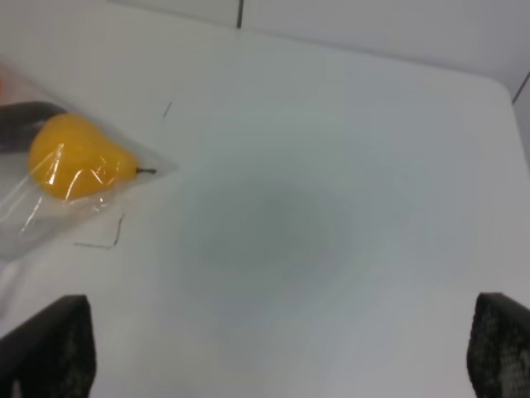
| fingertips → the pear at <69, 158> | 40.0 centimeters |
